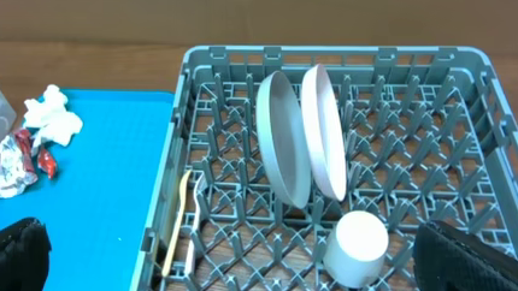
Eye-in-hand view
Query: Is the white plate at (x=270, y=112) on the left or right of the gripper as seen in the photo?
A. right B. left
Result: A
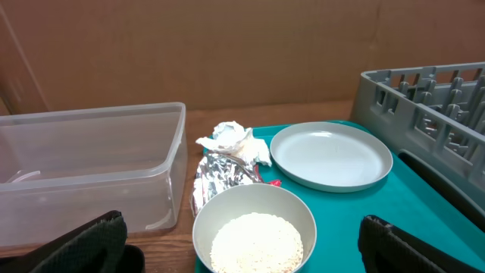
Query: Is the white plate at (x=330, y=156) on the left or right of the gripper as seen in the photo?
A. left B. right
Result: B
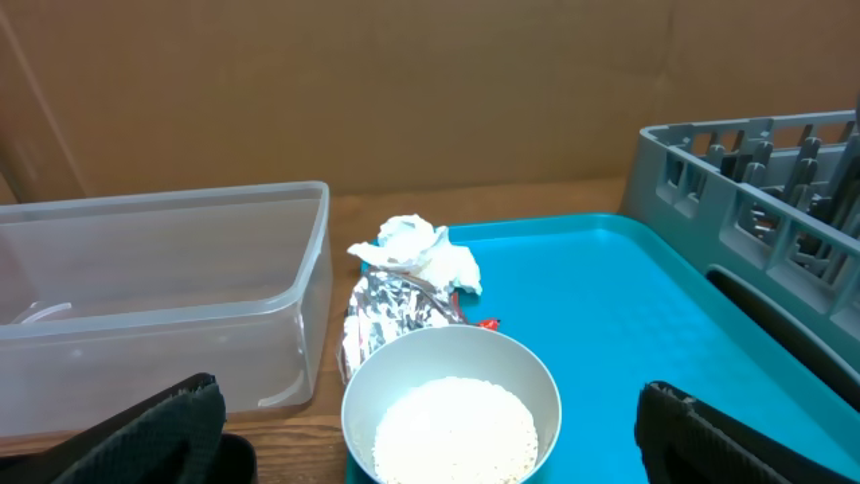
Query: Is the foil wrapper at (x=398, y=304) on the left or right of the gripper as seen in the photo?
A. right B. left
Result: B
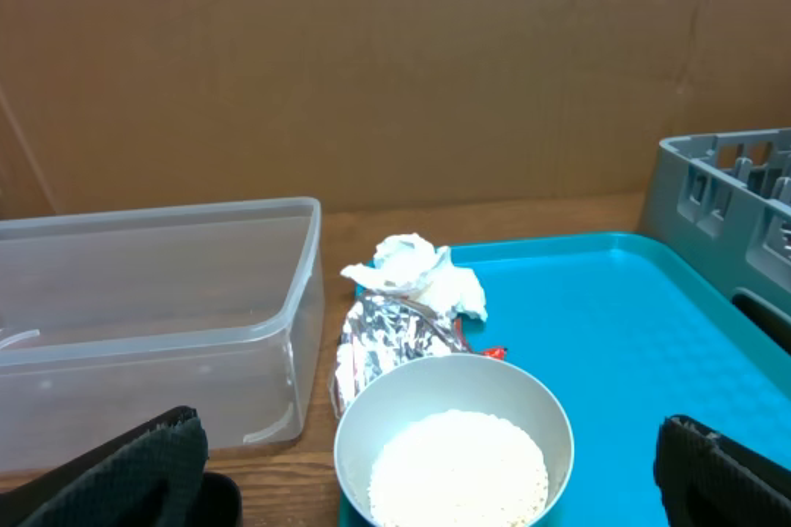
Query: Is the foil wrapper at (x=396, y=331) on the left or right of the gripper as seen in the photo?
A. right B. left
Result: B
